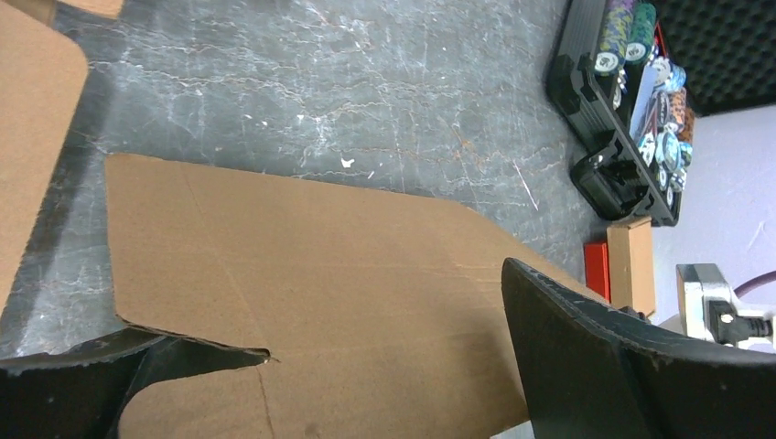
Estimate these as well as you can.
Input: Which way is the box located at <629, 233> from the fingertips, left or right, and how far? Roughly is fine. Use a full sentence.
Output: The off-center distance of the box located at <629, 233> from the gripper centerline is 291 mm right.
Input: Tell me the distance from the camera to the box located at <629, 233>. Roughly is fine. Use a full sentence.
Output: The box located at <629, 233> has a depth from the camera of 482 mm.
